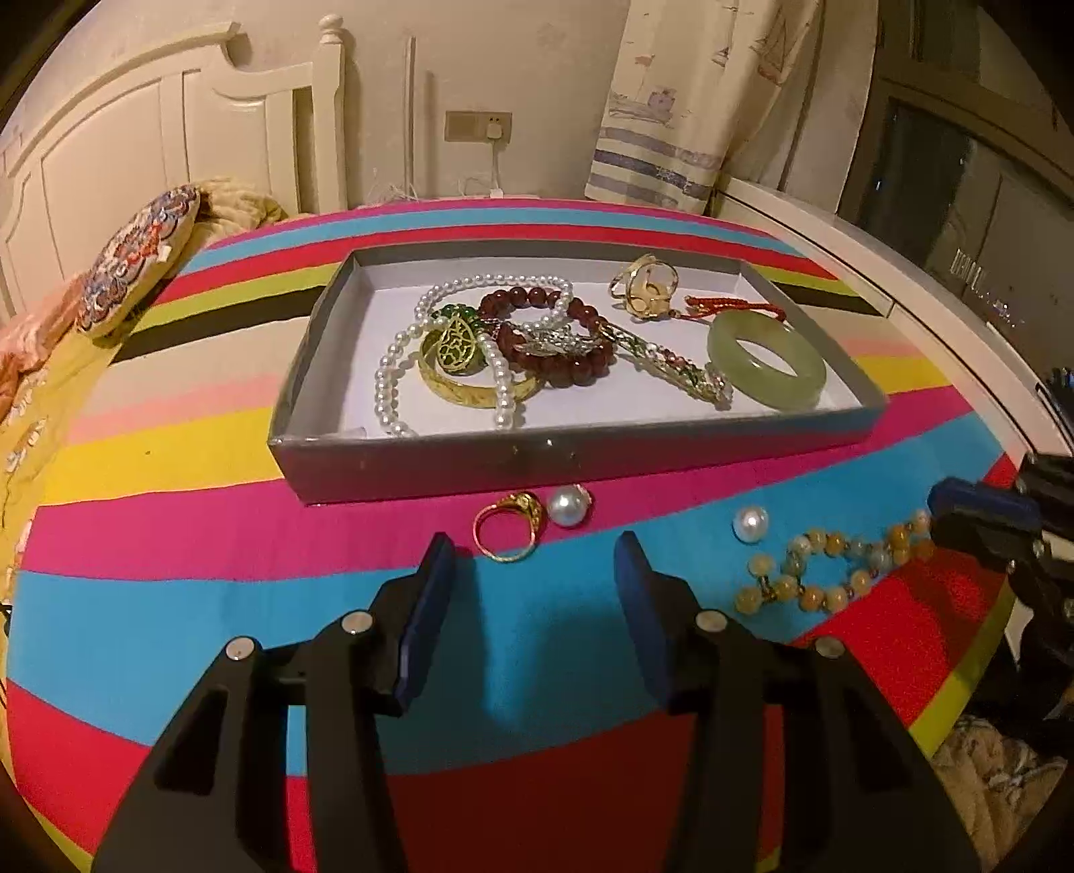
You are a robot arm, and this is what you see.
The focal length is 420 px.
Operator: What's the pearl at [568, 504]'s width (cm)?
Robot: ~1.4 centimeters
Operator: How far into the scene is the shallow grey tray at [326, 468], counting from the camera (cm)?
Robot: ~12.3 centimeters
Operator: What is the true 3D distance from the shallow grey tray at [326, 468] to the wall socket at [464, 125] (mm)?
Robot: ~1096 millimeters
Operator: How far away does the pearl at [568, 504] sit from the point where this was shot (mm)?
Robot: ~136 millimeters
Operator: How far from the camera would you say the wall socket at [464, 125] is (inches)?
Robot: ~32.8 inches
